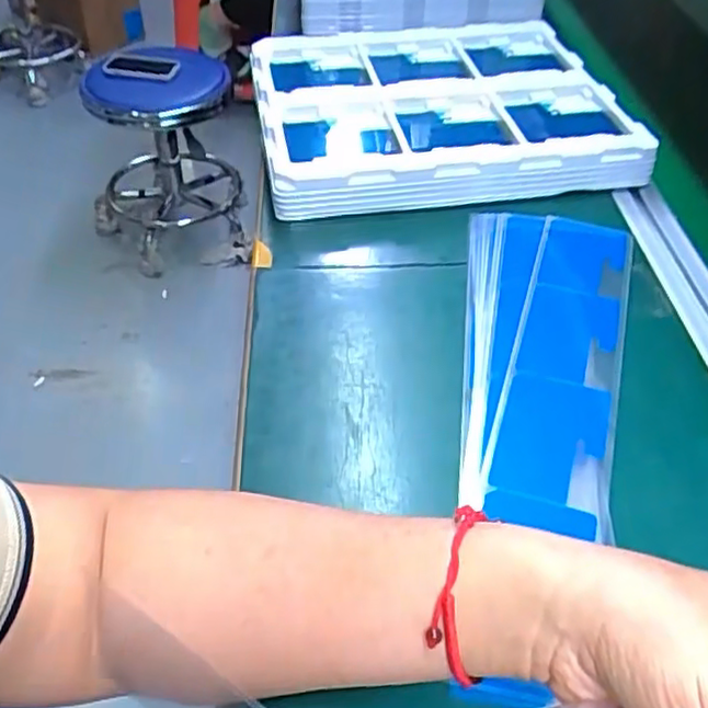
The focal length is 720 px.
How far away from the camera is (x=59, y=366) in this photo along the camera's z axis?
1431 mm

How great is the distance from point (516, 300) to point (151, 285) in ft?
4.41

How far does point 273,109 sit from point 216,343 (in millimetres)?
931

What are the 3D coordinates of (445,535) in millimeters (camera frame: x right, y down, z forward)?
(34, 68, 267)

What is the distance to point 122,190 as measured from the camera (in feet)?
5.69

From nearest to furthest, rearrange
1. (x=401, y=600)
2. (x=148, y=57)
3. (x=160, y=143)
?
(x=401, y=600)
(x=148, y=57)
(x=160, y=143)

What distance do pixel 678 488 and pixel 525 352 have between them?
0.12 meters

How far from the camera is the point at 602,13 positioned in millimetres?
951

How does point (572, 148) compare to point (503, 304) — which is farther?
point (572, 148)

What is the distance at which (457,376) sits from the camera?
1.451ft

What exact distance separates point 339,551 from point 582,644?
9.5 cm

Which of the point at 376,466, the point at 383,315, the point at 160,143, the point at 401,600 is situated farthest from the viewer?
the point at 160,143

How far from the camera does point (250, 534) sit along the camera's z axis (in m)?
0.30

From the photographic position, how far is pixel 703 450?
0.41 metres

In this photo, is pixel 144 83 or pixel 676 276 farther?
pixel 144 83

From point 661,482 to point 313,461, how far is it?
0.19 meters

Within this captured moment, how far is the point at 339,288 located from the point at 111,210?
1348 mm

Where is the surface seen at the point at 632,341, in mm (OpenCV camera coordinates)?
(183, -8, 470)

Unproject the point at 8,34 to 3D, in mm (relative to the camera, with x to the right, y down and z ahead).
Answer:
(-1155, -1067, 2391)

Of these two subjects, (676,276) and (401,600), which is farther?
(676,276)

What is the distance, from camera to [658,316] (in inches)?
19.17

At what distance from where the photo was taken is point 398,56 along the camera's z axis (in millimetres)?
691

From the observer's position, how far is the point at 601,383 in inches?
17.37
